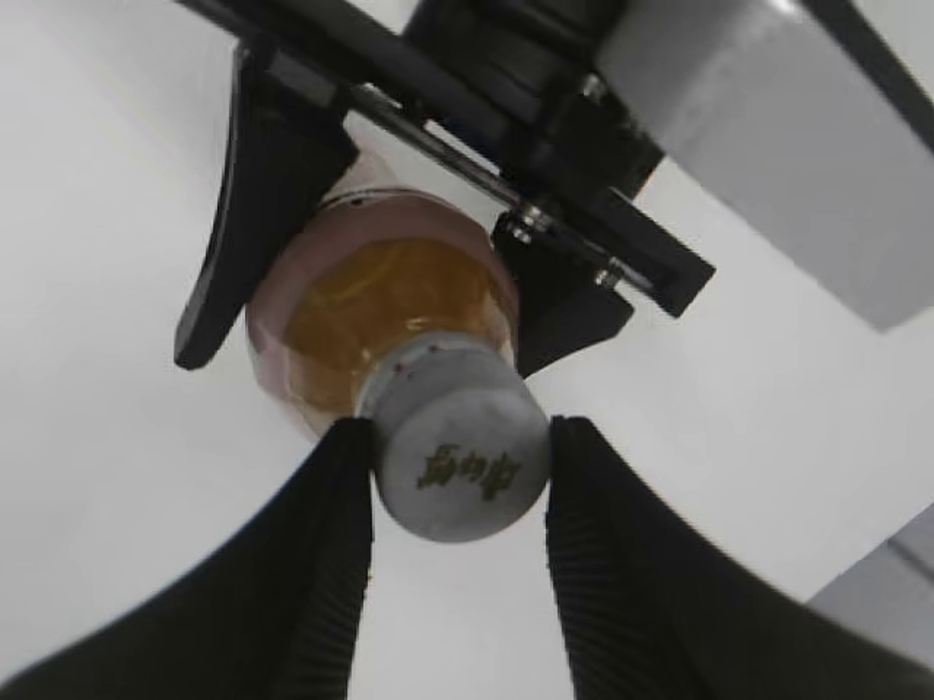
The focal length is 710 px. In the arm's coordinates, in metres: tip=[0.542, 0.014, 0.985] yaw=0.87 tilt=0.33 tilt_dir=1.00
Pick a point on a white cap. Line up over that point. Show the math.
White cap: pixel (460, 454)
Where the gripper would land: (463, 473)
Gap right in the picture ≈ -0.004 m
Gap up in the picture ≈ 0.009 m
Picture right, in the arm's axes = (cos(yaw), sin(yaw)) = (cos(0.87), sin(0.87)) = (0.645, 0.764)
Picture up, in the arm's axes = (-sin(yaw), cos(yaw)) = (-0.764, 0.645)
Move = gap right × picture right + gap up × picture up = -0.004 × (0.645, 0.764) + 0.009 × (-0.764, 0.645) = (-0.009, 0.003) m
Target = tip + move = (0.542, 0.014) + (-0.009, 0.003) = (0.533, 0.017) m
Distance to move = √((-0.009)² + 0.003²) = 0.009 m
Lined up before the move (within 0.02 m)? 0.009 < 0.02, so yes
